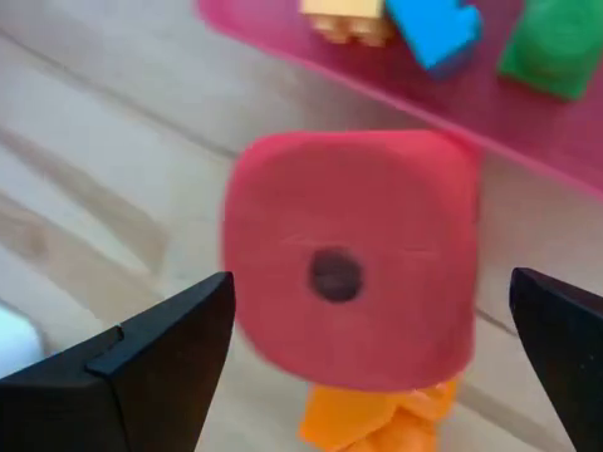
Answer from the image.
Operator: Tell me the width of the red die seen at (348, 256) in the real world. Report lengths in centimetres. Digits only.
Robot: 7.6
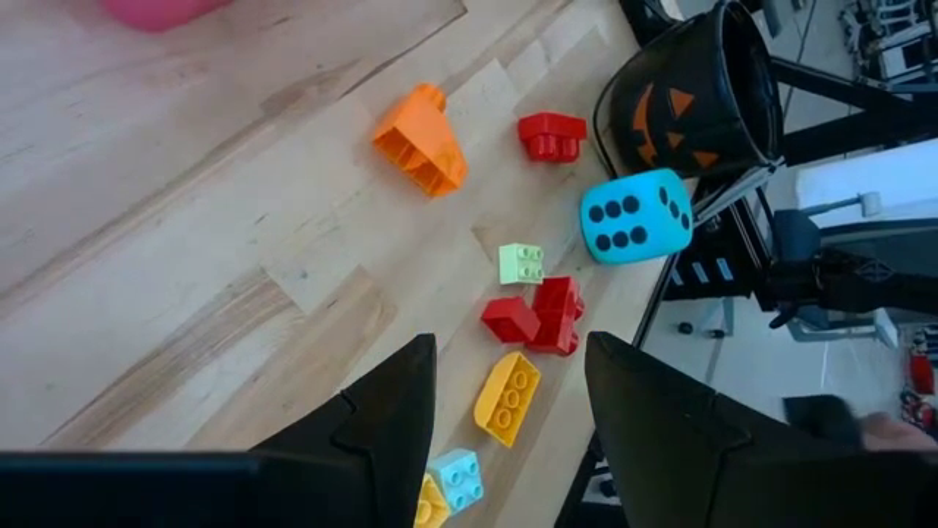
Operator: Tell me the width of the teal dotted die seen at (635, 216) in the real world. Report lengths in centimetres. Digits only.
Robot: 10.8
